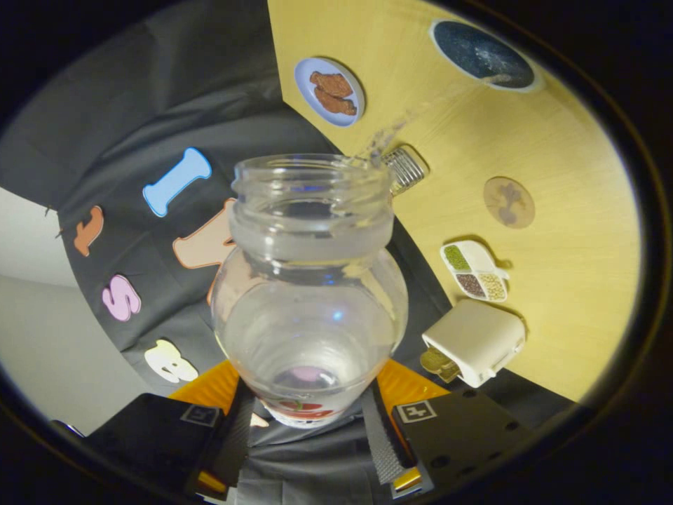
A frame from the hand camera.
Q1. How far from the camera would you say the spot at pixel (251, 367) is (cm)?
A1. 6.8

Q2. Depth of the spot at pixel (286, 233) from the viewer (cm)?
A2. 6.0

Q3. distance the spot at pixel (251, 367) and the spot at pixel (393, 239)
(Unit: cm)
A3. 67.0

Q4. does the spot at pixel (350, 114) sit further than 20 centimeters away from the lens
A4. yes

Q5. Depth to the spot at pixel (441, 177), please. (Unit: cm)
A5. 33.7

Q6. How long would a straight line from the spot at pixel (350, 114) to the spot at pixel (441, 177) be (cm)?
A6. 21.5

Q7. Tell me if the spot at pixel (393, 239) is beyond 50 centimeters from the camera.
A7. yes

Q8. I want to know how far the spot at pixel (355, 229) is from the camera. (Unit: cm)
A8. 6.4

